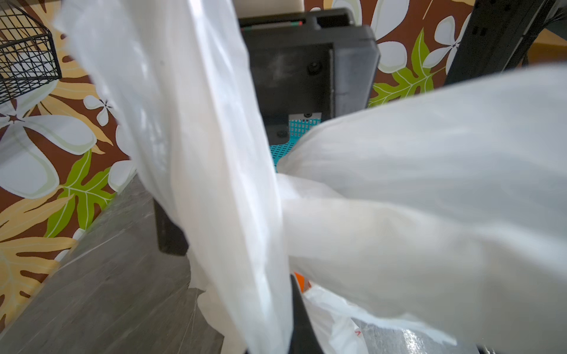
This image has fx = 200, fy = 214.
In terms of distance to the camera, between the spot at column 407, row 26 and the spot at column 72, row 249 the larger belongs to the spot at column 407, row 26.
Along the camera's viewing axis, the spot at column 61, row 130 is 42 centimetres out.
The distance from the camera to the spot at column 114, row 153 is 53 centimetres.
